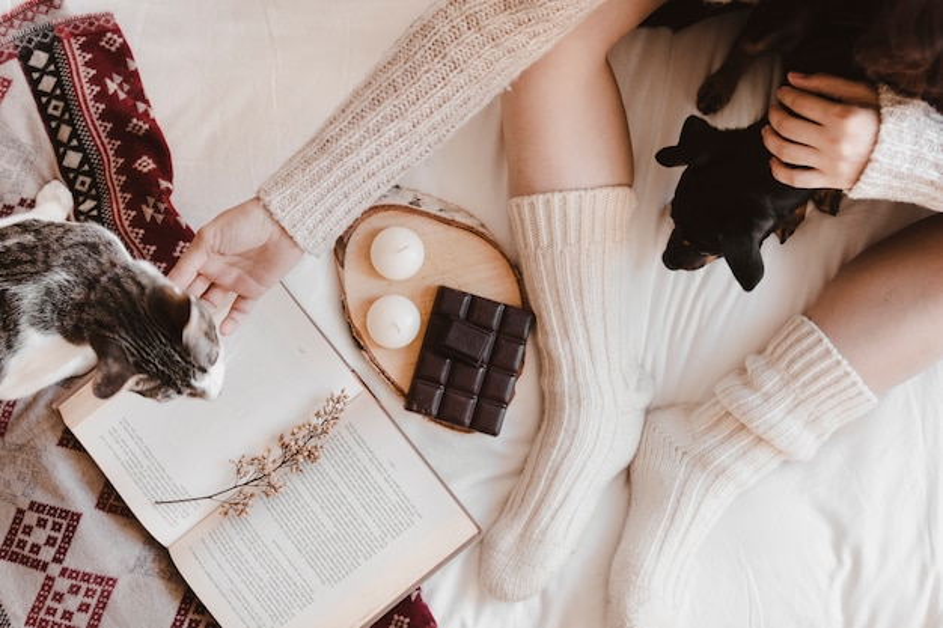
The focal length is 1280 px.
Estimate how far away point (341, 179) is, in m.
0.950
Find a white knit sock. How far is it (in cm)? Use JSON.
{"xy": [568, 383], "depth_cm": 104.5}
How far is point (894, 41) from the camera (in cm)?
82.6
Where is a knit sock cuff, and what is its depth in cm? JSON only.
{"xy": [796, 390], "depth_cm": 100.6}
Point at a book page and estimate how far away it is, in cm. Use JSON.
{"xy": [219, 425], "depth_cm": 103.7}
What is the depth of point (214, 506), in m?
1.028
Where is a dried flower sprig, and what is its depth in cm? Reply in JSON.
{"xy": [276, 461], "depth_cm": 103.0}
